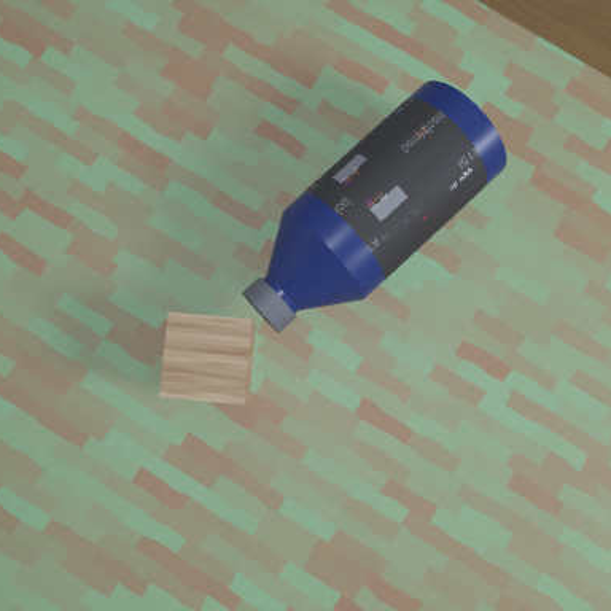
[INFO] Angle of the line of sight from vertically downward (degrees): 6
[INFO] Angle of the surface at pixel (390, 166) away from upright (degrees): 77
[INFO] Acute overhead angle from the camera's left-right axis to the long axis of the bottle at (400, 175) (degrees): 43
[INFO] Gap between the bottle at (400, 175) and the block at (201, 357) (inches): 0.2
